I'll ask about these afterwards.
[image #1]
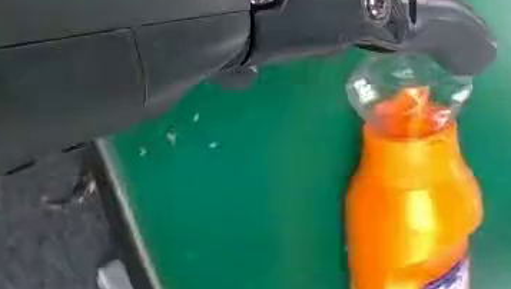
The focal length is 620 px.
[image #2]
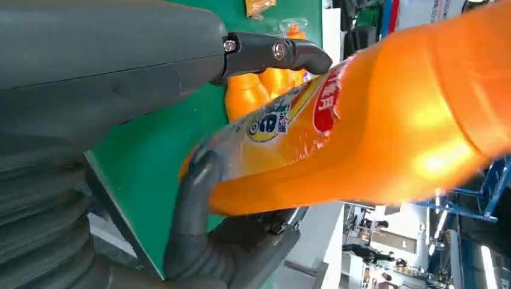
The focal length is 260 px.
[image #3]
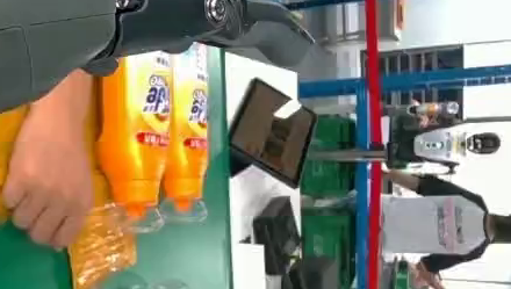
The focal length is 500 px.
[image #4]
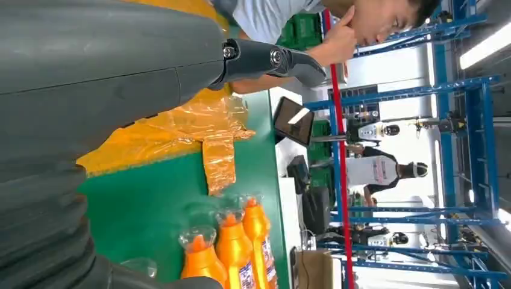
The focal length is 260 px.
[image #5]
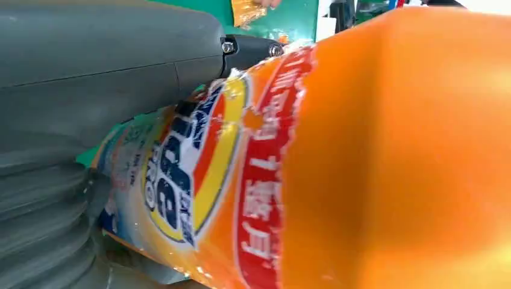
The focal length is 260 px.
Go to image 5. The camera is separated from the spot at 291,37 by 66.4 centimeters.
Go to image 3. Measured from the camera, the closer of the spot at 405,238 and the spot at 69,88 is the spot at 69,88.
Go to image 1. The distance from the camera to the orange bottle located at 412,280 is 32.4 centimeters.
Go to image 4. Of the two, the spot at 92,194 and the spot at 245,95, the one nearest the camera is the spot at 92,194.
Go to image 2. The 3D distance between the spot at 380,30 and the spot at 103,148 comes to 237.7 centimeters.
